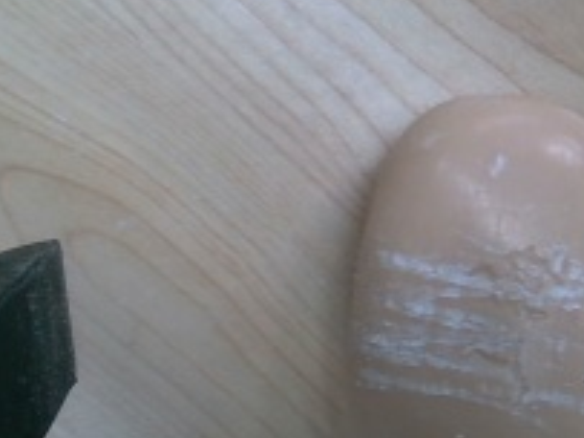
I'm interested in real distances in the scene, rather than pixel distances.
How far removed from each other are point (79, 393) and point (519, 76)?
0.126 m

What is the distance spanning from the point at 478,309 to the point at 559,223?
2.3cm

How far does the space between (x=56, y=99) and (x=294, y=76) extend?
0.055 m

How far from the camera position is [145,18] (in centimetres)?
14.6

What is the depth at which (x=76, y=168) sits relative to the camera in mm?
145

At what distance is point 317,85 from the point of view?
146 millimetres

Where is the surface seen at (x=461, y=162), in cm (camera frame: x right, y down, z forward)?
(3.4, -1.1, 12.4)

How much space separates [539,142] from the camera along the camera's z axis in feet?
0.410

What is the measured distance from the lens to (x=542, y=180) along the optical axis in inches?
4.86

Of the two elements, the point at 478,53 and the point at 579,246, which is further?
the point at 478,53

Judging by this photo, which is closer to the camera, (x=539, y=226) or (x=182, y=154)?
(x=539, y=226)

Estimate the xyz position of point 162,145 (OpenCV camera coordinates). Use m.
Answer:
(-0.030, -0.017, 0.146)

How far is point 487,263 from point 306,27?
0.068m

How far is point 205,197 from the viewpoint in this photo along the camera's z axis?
14.6 centimetres

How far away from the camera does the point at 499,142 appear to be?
124 millimetres

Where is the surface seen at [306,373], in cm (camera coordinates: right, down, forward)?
(0.3, 3.6, 14.5)

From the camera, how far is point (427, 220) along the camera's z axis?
12.4 cm

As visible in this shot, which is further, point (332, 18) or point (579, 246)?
point (332, 18)

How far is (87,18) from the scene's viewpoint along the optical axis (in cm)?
14.6

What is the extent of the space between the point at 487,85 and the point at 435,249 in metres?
0.047

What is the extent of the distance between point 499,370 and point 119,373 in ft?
0.278
